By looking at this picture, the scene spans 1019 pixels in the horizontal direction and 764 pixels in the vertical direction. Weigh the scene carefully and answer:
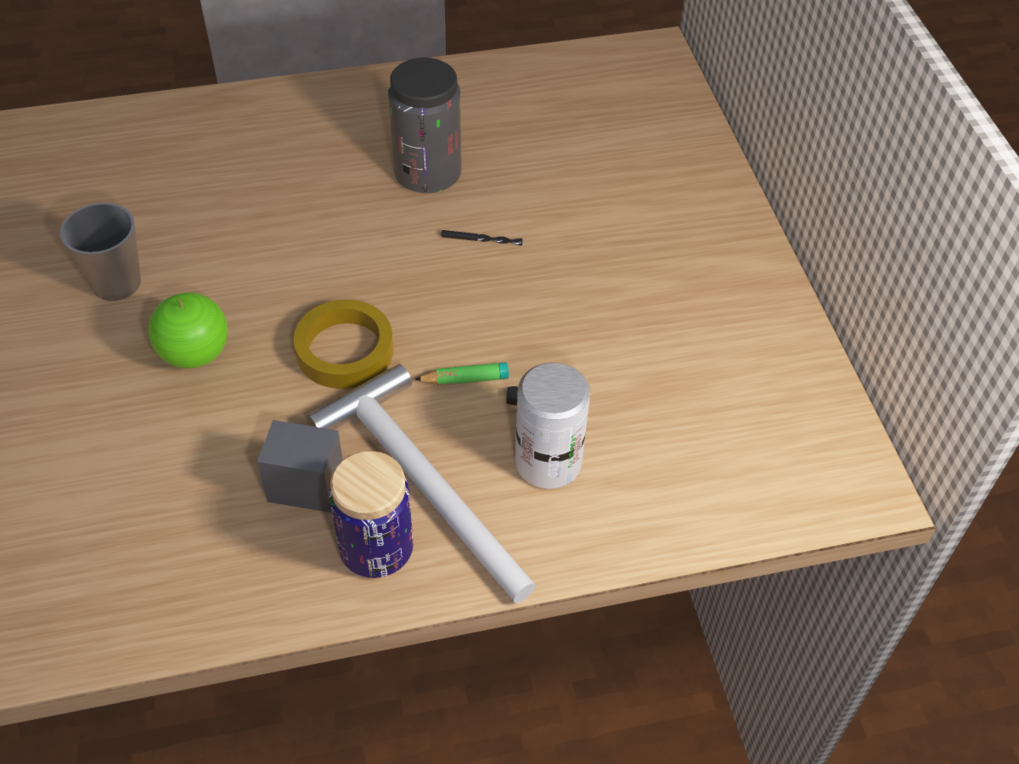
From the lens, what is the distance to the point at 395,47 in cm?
282.2

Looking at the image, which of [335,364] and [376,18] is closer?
[335,364]

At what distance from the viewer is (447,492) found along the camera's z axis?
1.150 meters

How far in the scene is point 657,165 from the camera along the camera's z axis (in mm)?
1476

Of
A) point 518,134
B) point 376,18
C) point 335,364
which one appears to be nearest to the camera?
point 335,364

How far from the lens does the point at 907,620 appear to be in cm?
130.6

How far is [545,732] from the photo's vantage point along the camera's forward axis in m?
1.933

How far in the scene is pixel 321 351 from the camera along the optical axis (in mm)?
1286

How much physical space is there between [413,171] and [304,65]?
5.000ft

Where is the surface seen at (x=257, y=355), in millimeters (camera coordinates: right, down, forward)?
(-266, -28, 1282)

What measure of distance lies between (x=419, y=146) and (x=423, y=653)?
0.960m

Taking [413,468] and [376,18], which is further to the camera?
[376,18]

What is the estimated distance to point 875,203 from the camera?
1193 millimetres

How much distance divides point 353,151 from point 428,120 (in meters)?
0.170

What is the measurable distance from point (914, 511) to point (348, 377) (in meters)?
0.576

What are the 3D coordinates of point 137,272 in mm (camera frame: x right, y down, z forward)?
(-404, -119, 1319)

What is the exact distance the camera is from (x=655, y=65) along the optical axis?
159.6 cm
